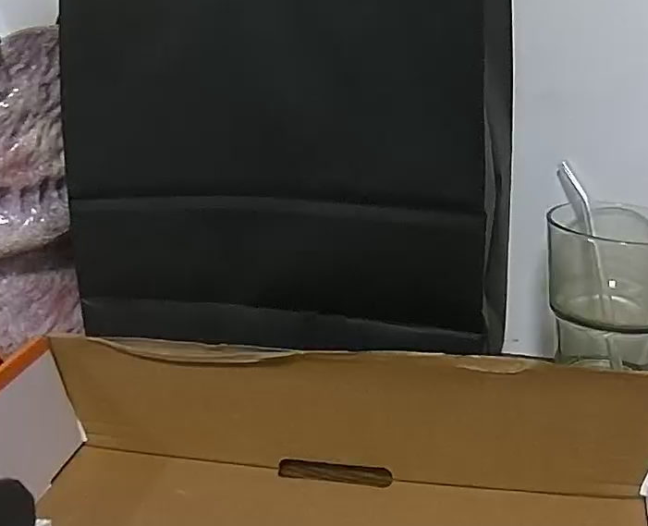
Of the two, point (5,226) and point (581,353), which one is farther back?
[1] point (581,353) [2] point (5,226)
2

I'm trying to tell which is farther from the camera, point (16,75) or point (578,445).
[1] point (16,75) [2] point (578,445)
1

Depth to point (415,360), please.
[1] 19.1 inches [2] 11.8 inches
2

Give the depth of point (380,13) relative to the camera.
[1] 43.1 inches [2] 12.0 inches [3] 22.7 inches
2

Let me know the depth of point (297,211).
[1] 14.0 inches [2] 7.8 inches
1

